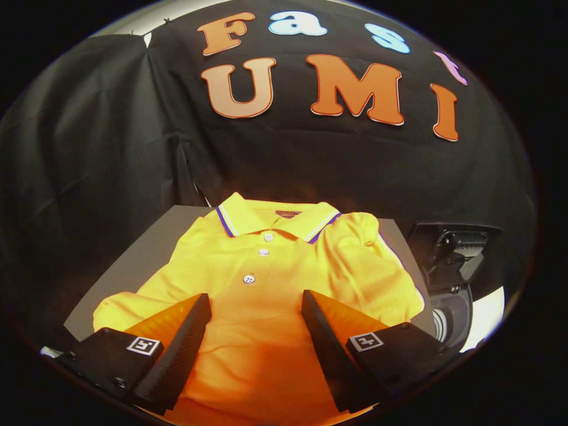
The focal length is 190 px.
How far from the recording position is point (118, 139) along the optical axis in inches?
19.58

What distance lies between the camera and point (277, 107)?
670 mm

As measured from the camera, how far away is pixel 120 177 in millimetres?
560

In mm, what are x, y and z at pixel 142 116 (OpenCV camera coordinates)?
(-586, -500, 573)

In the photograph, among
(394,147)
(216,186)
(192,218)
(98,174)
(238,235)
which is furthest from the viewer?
(216,186)

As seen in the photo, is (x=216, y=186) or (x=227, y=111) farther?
(x=216, y=186)

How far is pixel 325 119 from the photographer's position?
0.67m

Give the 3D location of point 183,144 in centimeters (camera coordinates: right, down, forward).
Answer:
(-49.3, -41.3, 83.3)

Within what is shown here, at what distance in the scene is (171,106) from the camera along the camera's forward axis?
682 mm

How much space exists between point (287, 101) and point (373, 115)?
33.8 cm

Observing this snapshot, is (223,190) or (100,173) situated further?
(223,190)

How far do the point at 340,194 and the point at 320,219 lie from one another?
63.2 centimetres

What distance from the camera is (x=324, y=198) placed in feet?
2.93

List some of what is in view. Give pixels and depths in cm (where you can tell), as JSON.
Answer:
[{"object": "grey tabletop", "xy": [139, 260], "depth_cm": 20.1}, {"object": "bright yellow polo shirt", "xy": [274, 278]}, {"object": "washing machine", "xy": [455, 284]}]

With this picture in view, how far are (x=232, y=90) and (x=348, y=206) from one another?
79.0cm

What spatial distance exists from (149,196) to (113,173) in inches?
9.18

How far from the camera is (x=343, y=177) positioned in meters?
0.81

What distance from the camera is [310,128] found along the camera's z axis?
0.70 m
